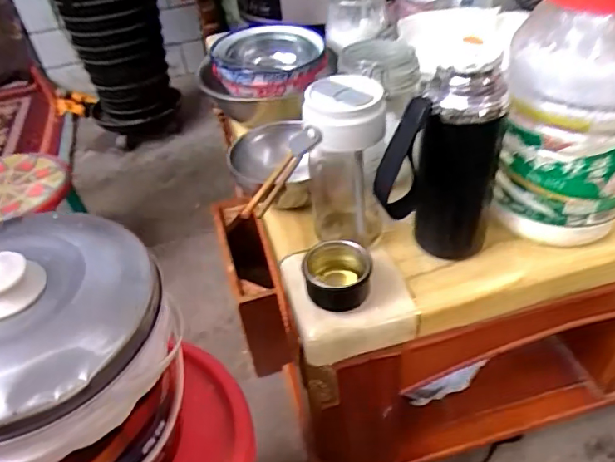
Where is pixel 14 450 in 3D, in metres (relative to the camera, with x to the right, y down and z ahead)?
(-0.200, 0.150, 0.347)

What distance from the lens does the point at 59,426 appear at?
349 millimetres

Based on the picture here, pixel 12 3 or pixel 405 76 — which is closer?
pixel 405 76

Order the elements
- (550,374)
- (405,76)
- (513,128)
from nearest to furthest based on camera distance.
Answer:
(513,128)
(405,76)
(550,374)

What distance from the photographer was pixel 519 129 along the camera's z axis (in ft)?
1.668

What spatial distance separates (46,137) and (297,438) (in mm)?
1827

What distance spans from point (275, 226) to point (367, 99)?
0.212 meters

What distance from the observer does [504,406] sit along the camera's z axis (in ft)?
2.877

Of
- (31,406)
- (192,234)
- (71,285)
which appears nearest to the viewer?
(31,406)

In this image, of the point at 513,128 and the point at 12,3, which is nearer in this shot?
the point at 513,128

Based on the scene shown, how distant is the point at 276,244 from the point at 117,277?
212 millimetres

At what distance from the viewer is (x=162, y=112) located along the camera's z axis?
1.923m

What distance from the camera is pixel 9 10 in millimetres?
2218

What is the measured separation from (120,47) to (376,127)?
1486 millimetres

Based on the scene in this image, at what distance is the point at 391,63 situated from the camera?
1.917ft

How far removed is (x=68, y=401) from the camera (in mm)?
339

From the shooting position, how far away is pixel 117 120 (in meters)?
1.950

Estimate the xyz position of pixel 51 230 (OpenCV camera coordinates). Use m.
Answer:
(-0.224, 0.000, 0.447)

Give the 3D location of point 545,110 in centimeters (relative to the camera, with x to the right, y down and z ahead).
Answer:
(22.0, -11.1, 47.1)

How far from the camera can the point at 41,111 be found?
2.225 m

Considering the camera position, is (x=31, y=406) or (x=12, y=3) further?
(x=12, y=3)

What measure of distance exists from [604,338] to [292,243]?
1.987 feet

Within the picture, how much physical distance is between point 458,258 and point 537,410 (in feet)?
1.524
